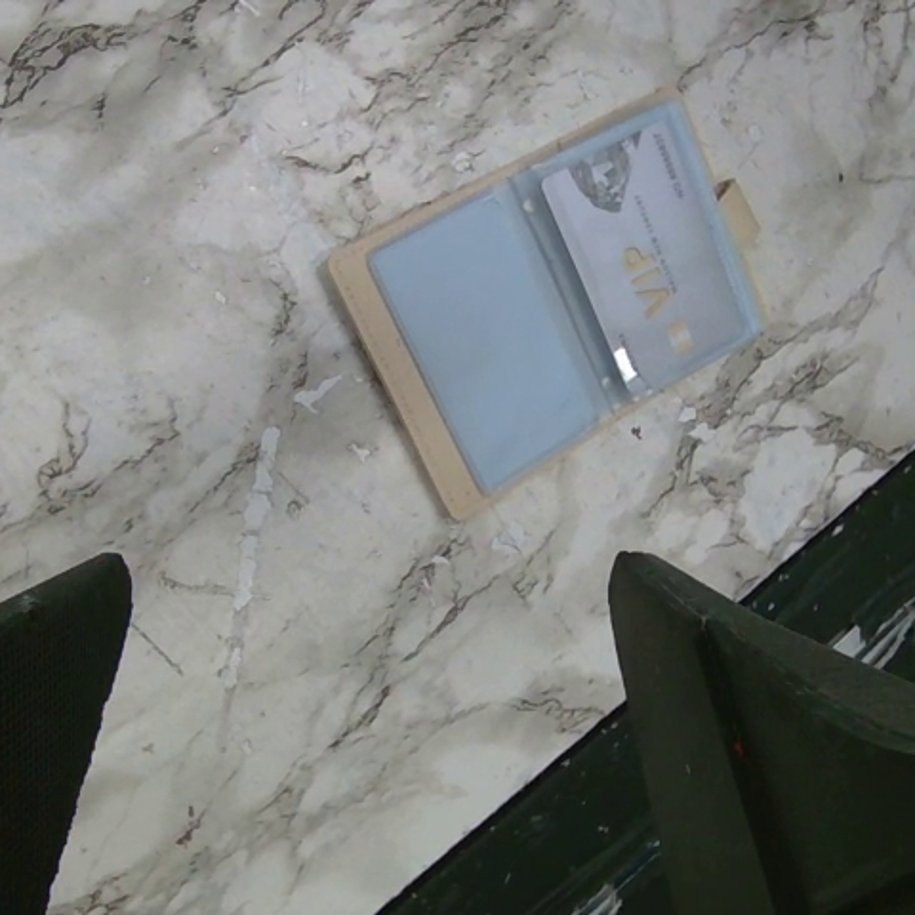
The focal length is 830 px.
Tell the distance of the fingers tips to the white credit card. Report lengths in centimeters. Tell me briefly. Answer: 21 centimetres from the fingertips.
